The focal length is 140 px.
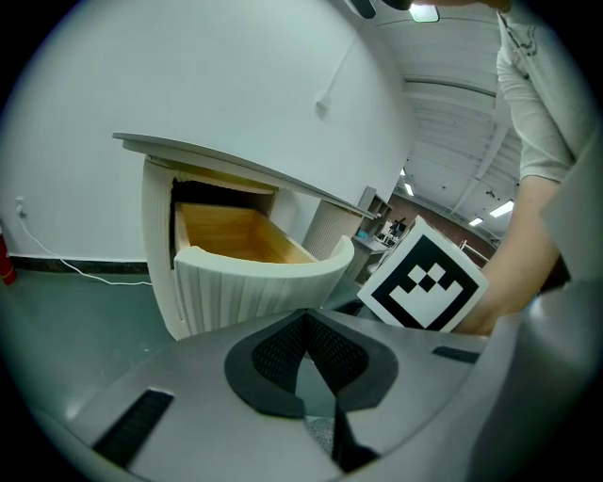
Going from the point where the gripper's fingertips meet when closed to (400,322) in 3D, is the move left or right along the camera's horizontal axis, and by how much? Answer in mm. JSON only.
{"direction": "right", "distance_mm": 55}

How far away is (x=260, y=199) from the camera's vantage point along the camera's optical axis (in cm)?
41.1

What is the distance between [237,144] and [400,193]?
21.623 ft

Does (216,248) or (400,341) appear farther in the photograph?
(216,248)

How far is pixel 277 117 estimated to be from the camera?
639 mm

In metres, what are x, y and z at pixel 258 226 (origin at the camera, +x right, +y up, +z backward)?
(-0.127, 0.040, -0.388)

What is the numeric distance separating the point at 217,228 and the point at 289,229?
791 mm

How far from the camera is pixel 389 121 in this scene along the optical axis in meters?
1.163

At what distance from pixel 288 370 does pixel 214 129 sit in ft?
2.816

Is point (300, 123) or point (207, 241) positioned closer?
point (207, 241)

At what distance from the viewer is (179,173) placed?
206 millimetres

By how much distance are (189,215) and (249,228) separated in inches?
6.76

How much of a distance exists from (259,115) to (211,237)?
69.8 cm

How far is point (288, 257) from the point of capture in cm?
32.0

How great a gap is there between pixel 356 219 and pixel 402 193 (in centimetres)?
613.6

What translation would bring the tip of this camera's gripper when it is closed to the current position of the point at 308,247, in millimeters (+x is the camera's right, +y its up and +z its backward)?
(23, 10, -813)

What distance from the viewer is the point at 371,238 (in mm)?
1954

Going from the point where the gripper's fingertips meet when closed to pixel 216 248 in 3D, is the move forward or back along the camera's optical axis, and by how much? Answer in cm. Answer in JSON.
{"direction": "forward", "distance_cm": 21.9}

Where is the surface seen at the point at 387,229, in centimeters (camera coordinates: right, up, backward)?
(236.6, 31.8, -366.6)

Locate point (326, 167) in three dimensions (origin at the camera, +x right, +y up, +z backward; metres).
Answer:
(0.177, 0.576, -1.032)

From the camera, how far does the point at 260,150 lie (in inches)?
27.42

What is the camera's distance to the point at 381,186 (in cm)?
172.9

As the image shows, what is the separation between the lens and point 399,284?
0.257 feet

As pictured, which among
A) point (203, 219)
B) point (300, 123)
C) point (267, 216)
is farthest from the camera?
point (300, 123)

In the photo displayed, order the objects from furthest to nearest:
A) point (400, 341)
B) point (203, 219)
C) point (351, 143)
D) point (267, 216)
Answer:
point (351, 143) > point (267, 216) > point (203, 219) > point (400, 341)

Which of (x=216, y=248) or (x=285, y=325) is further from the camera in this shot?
(x=216, y=248)

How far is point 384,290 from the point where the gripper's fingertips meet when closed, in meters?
0.056
